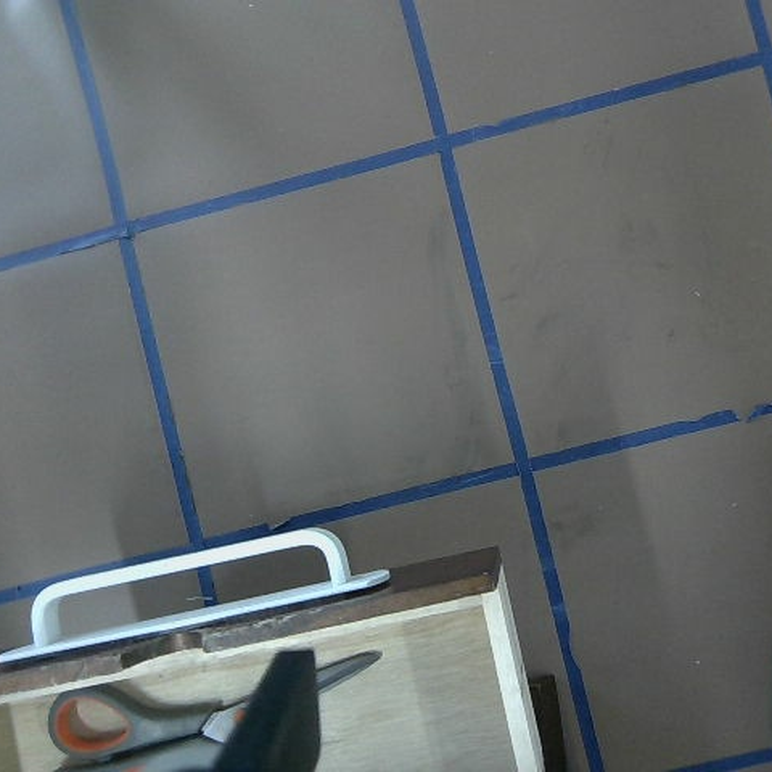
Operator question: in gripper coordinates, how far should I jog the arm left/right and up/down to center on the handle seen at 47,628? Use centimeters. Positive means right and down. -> -25.3, 9.7
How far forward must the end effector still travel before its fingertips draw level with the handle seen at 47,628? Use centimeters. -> 24.1
